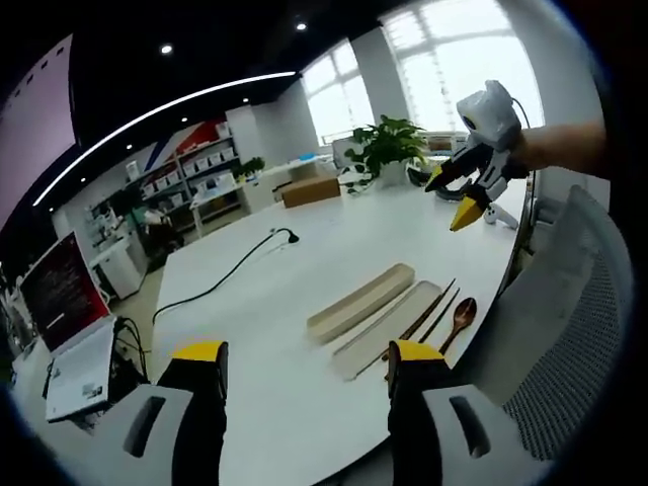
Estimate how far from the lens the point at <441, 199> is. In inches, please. 28.9 inches
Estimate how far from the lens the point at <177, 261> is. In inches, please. 34.5 inches
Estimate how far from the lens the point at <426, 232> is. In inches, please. 22.1 inches
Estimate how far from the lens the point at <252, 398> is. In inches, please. 10.3 inches
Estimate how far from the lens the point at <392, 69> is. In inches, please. 85.5 inches
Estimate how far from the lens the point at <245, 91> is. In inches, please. 175.4 inches
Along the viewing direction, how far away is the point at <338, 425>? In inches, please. 8.0 inches
